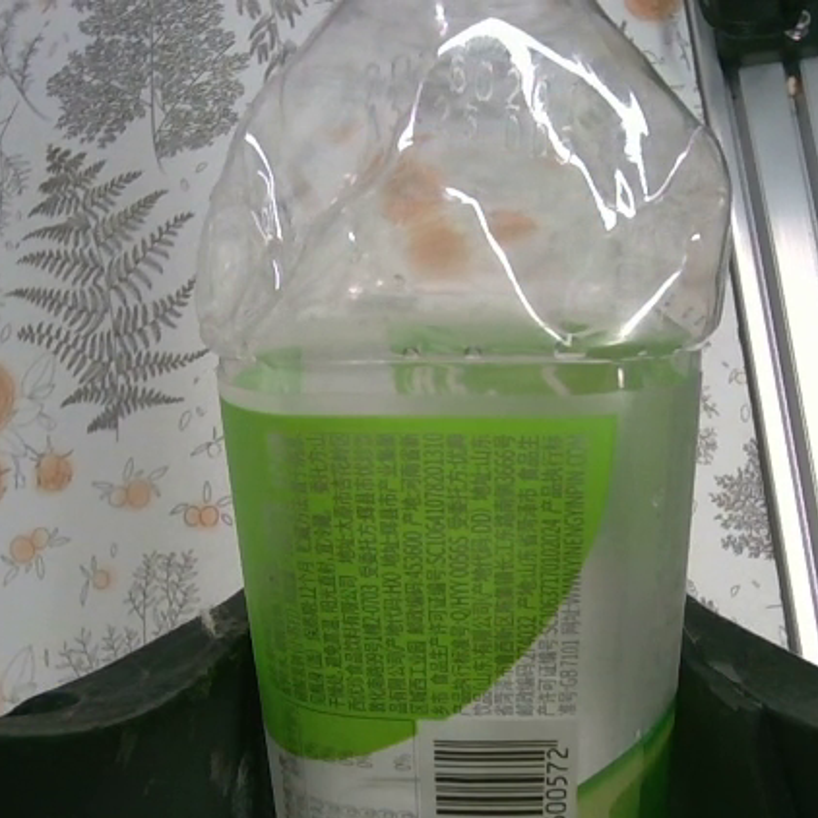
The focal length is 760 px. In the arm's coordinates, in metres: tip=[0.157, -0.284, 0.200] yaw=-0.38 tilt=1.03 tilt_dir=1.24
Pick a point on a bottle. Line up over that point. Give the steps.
Bottle: at (466, 233)
Spot straight below the gripper: (468, 562)
Error right in the picture ≈ 0.008 m
Error up in the picture ≈ 0.026 m
Picture right, in the arm's axes = (cos(yaw), sin(yaw)) = (cos(-0.38), sin(-0.38)) = (0.929, -0.371)
Picture up, in the arm's axes = (-sin(yaw), cos(yaw)) = (0.371, 0.929)
Move = error right × picture right + error up × picture up = 0.008 × (0.929, -0.371) + 0.026 × (0.371, 0.929) = (0.017, 0.021) m
Target = tip + move = (0.157, -0.284) + (0.017, 0.021) = (0.174, -0.263) m
Length of the move = √(0.017² + 0.021²) = 0.027 m
Already lined up (within 0.02 m)? 0.027 ≥ 0.02, so no
